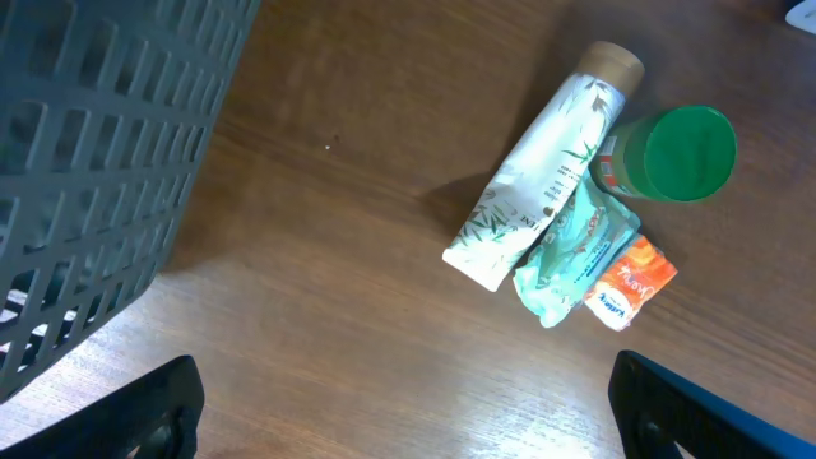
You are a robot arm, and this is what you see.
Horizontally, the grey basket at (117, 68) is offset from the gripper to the left.
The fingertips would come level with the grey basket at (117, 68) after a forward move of 11.8 cm.
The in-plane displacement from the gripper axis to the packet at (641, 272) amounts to 19.8 cm to the right and 11.4 cm down.
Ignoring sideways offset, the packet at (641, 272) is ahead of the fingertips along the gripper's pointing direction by 22.8 cm.
